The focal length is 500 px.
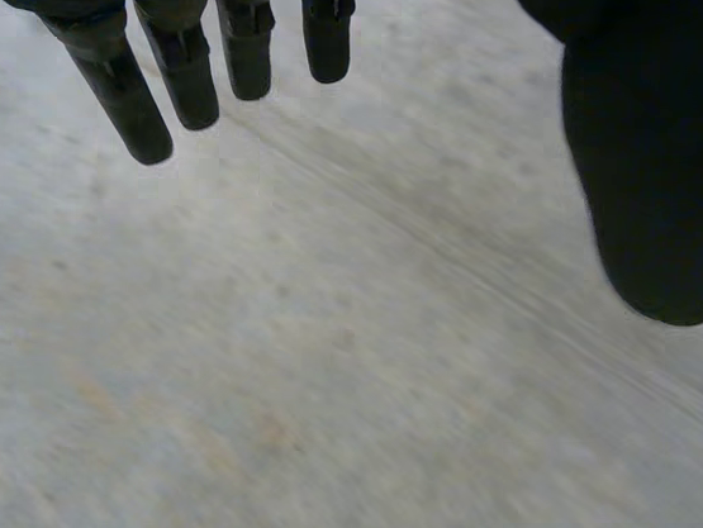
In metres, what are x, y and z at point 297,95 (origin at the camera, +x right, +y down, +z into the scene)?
(-0.064, -0.198, 0.583)

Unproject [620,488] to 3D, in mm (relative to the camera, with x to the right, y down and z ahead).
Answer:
(225, 189, 418)

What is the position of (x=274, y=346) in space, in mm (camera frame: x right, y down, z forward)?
(-79, 84, 509)

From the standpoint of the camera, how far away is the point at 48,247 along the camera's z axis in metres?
0.598

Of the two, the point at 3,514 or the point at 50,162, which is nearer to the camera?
the point at 3,514

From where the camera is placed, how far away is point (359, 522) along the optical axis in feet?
1.478

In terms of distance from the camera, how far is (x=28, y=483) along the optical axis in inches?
20.66

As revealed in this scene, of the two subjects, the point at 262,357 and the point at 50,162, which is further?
the point at 50,162

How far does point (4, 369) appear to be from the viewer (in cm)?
56.7

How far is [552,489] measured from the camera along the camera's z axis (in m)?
0.427

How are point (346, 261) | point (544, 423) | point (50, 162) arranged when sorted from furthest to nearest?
point (50, 162), point (346, 261), point (544, 423)

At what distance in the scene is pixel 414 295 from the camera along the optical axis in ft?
1.622

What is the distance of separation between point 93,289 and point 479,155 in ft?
1.506

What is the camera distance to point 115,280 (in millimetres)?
567

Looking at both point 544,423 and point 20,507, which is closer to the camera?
point 544,423

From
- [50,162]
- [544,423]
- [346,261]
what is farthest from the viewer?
[50,162]

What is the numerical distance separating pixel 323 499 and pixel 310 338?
0.495 ft

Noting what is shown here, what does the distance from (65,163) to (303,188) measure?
326 millimetres

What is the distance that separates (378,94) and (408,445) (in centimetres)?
37.4

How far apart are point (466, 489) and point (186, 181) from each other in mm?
442

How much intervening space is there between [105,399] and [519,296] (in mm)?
445

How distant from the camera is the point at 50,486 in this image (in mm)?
518

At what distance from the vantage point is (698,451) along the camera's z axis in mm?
415
